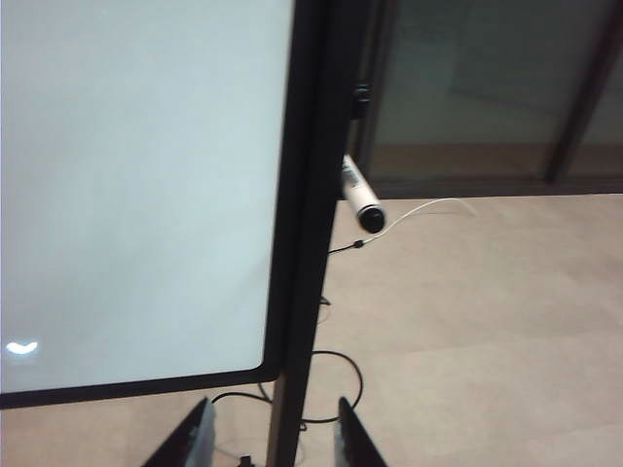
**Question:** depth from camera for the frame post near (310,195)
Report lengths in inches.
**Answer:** 10.8 inches.

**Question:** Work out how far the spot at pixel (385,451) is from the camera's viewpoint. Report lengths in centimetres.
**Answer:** 105.1 centimetres.

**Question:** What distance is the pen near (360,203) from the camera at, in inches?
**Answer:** 10.0 inches.

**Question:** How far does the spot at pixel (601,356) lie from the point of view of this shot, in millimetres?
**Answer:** 1401 millimetres.

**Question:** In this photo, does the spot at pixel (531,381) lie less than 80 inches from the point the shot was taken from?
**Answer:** Yes.

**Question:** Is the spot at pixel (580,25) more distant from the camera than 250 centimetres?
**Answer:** No.

